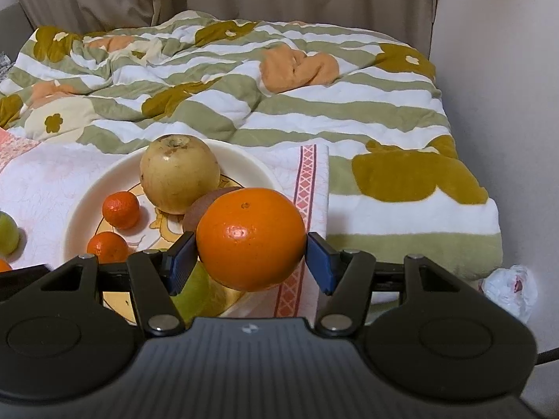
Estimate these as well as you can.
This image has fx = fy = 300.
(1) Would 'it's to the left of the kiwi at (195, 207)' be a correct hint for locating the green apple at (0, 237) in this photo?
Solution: yes
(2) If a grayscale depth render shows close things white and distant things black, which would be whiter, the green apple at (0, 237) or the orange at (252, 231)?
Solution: the orange
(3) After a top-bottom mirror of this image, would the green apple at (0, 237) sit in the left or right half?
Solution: left
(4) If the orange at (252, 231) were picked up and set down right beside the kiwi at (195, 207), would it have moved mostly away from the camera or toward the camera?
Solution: away from the camera
